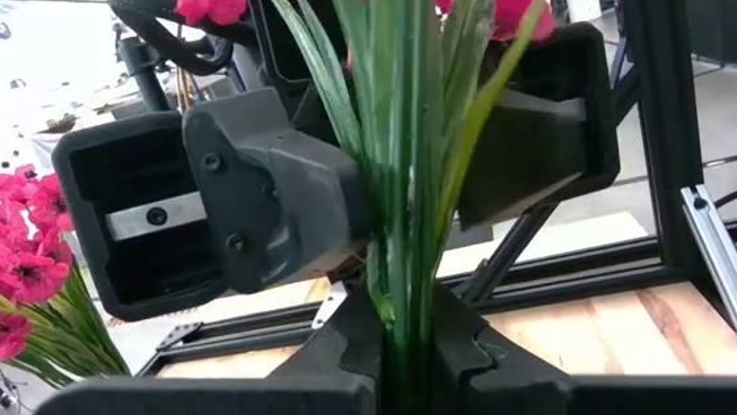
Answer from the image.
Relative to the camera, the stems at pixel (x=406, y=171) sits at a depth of 3 in.
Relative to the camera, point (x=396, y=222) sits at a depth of 3 in.
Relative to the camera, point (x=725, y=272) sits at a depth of 15 in.
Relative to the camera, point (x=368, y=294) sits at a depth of 3 in.
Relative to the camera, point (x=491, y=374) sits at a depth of 2 in.
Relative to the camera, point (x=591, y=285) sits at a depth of 19 in.
